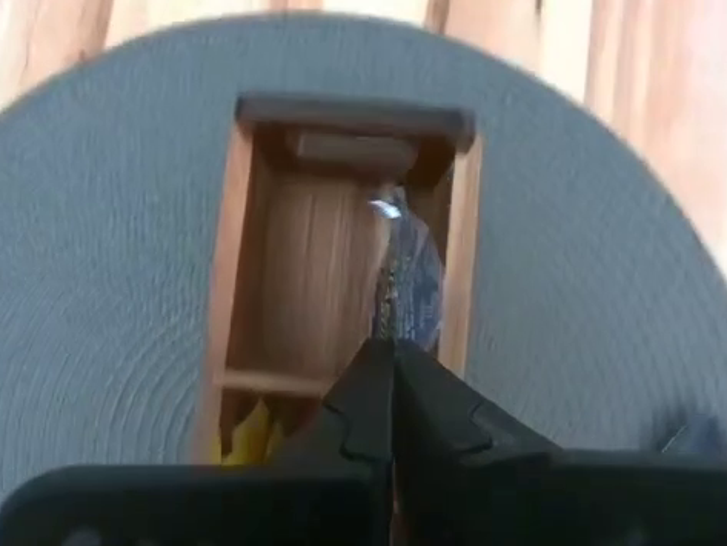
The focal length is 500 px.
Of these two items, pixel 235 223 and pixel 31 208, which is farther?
pixel 31 208

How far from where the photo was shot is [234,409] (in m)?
0.15

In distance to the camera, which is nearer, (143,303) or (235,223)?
(235,223)

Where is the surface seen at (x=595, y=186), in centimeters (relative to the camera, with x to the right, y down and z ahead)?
(9.3, -3.5, 20.5)

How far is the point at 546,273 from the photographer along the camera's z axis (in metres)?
0.20

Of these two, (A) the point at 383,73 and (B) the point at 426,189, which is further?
(A) the point at 383,73

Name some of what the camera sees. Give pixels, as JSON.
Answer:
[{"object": "blue sachet", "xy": [409, 285]}]

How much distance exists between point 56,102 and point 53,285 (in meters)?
0.08

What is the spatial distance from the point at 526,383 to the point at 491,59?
13.3 centimetres

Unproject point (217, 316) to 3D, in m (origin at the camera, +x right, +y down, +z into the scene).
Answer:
(-0.045, 0.013, 0.150)

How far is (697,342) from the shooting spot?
0.20 m

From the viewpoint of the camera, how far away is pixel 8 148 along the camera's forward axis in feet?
0.67

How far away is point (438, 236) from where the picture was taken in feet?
0.53

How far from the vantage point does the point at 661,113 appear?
0.21 metres

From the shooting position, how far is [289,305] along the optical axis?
0.19 meters

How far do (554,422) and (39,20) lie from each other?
27.6 cm

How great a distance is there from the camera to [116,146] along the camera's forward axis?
0.672 feet

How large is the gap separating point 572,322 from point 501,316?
0.091 ft
